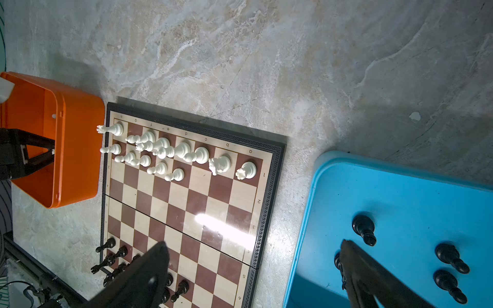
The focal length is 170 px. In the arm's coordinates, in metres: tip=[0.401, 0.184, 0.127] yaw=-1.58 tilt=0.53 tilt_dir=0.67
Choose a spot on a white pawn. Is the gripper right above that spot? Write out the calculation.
White pawn: at (115, 149)
Where the gripper would land: (285, 190)
Error right in the image ≈ -0.259 m
Error up in the image ≈ 0.043 m
Image right, in the arm's axes = (cos(yaw), sin(yaw)) = (cos(-1.58), sin(-1.58)) = (-0.009, -1.000)
Image up, in the arm's axes = (-sin(yaw), cos(yaw)) = (1.000, -0.009)
Move = error right × image right + error up × image up = -0.259 × (-0.009, -1.000) + 0.043 × (1.000, -0.009) = (0.045, 0.259) m
Target = tip + move = (0.401, 0.184) + (0.045, 0.259) = (0.446, 0.443) m
Length of the move = √(0.045² + 0.259²) = 0.263 m
Lined up (within 0.02 m)? 0.263 ≥ 0.02, so no
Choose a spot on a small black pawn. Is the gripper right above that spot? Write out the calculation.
Small black pawn: at (444, 278)
Where the gripper would land: (285, 190)
Error right in the image ≈ 0.144 m
Error up in the image ≈ -0.061 m
Image right, in the arm's axes = (cos(yaw), sin(yaw)) = (cos(-1.58), sin(-1.58)) = (-0.009, -1.000)
Image up, in the arm's axes = (-sin(yaw), cos(yaw)) = (1.000, -0.009)
Move = error right × image right + error up × image up = 0.144 × (-0.009, -1.000) + (-0.061) × (1.000, -0.009) = (-0.062, -0.143) m
Target = tip + move = (0.401, 0.184) + (-0.062, -0.143) = (0.339, 0.041) m
Length of the move = √((-0.062)² + (-0.143)²) = 0.156 m
Lined up (within 0.02 m)? 0.156 ≥ 0.02, so no
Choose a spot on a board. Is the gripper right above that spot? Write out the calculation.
Board: at (153, 209)
Where the gripper would land: (285, 190)
Error right in the image ≈ -0.197 m
Error up in the image ≈ -0.042 m
Image right, in the arm's axes = (cos(yaw), sin(yaw)) = (cos(-1.58), sin(-1.58)) = (-0.009, -1.000)
Image up, in the arm's axes = (-sin(yaw), cos(yaw)) = (1.000, -0.009)
Move = error right × image right + error up × image up = -0.197 × (-0.009, -1.000) + (-0.042) × (1.000, -0.009) = (-0.040, 0.197) m
Target = tip + move = (0.401, 0.184) + (-0.040, 0.197) = (0.361, 0.381) m
Length of the move = √((-0.040)² + 0.197²) = 0.201 m
Lined up (within 0.02 m)? 0.201 ≥ 0.02, so no
